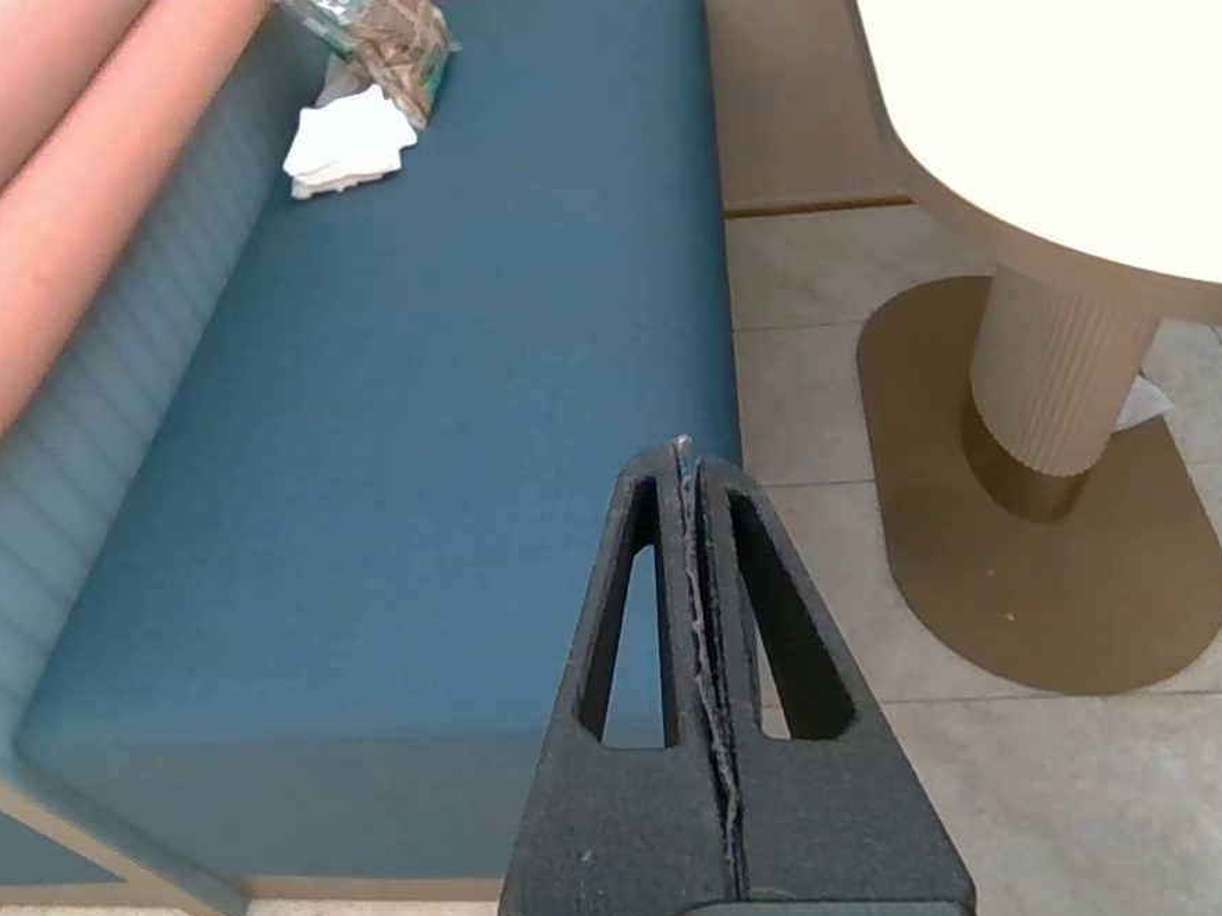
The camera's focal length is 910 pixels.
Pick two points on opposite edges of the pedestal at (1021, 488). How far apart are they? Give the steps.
Real size: about 43.0 cm
Edges: (884, 527), (1174, 445)
Size in the image = sqrt((1174 - 884)^2 + (527 - 445)^2) = 301 px
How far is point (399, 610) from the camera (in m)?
0.661
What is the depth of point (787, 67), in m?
1.497
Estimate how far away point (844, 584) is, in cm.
120.4
